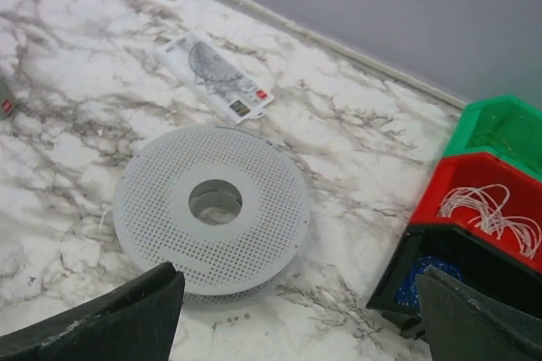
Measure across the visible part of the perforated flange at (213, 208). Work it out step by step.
Real span ≈ 19.7 cm
Endpoints: (127, 166), (297, 250)
Span in the image = √((297 - 127)² + (250 - 166)²) = 190 px
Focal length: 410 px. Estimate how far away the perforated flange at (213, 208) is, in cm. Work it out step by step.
Distance from the camera = focal length · real span / span in the image = 410 · 19.7 / 190 = 42.5 cm
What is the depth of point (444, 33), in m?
0.590
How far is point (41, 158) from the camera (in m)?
0.477
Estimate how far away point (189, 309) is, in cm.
43.5
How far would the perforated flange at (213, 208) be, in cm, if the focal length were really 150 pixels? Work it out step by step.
Distance from the camera = focal length · real span / span in the image = 150 · 19.7 / 190 = 15.6 cm
